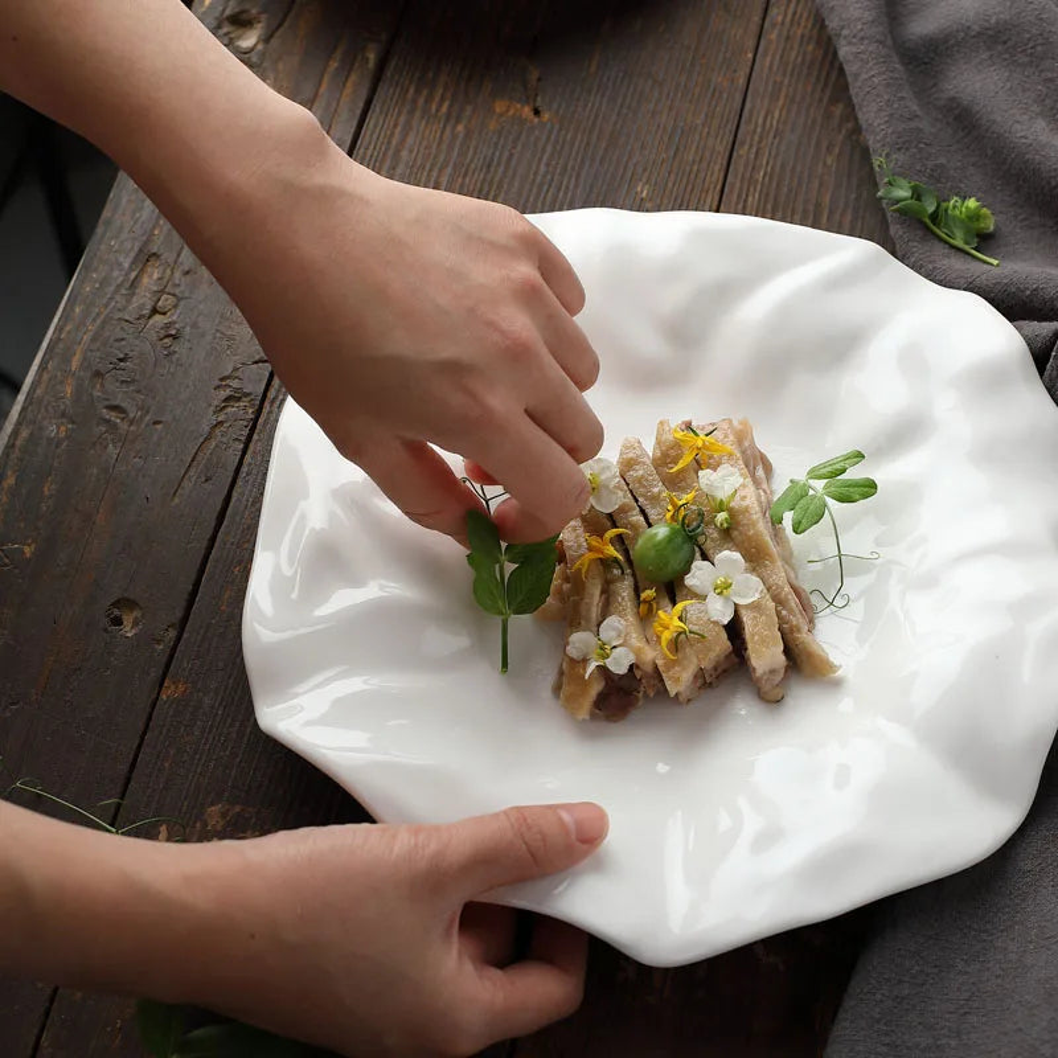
camera depth of the spot at pixel (894, 426) ... 61 centimetres.
the white flower at (724, 585) depth ... 58 centimetres.
line length the microgreen garnish at (496, 573) to the white flower at (724, 585) ... 8 centimetres.
more distant of the spot at pixel (1057, 4) / the spot at pixel (213, 148) ... The spot at pixel (1057, 4).
the food on plate at (679, 575) depth value ... 60 centimetres.
the microgreen garnish at (496, 573) depth from viewpoint ... 59 centimetres.
the spot at pixel (1004, 611) distance from lens ... 57 centimetres.
